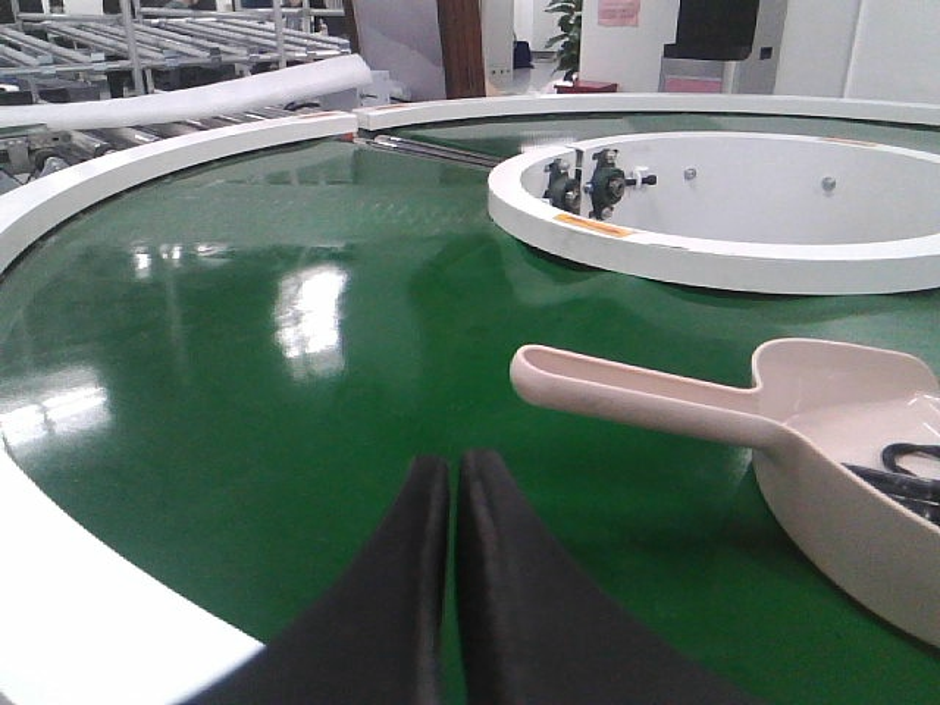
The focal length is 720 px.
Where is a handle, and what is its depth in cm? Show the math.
Pixel: (563, 381)
Edge pixels: (510, 370), (779, 423)
Span in pixels = √((779 − 510)² + (423 − 370)²) = 274 px
Real span ≈ 12.1 cm
Depth = focal length × real span / span in pixels = 720 × 12.1 / 274 = 31.8 cm
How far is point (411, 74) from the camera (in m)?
2.100
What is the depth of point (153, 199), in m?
0.941
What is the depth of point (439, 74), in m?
2.009
